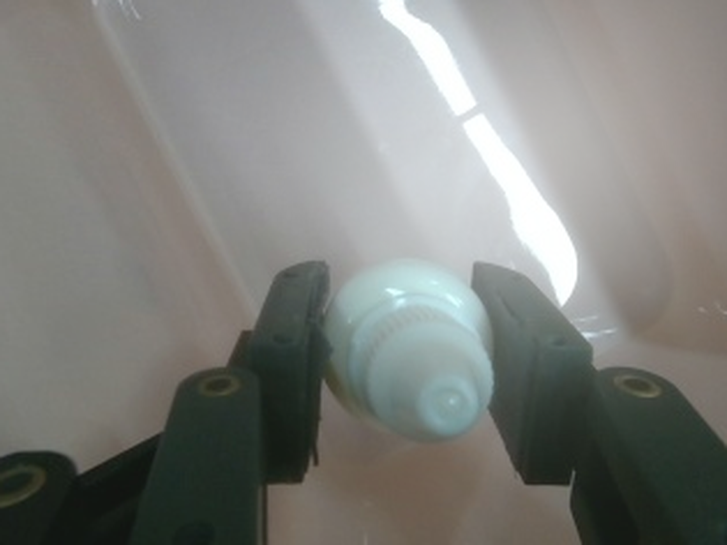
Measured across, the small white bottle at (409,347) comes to 0.027 m.
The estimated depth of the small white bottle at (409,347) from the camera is 0.075 m.
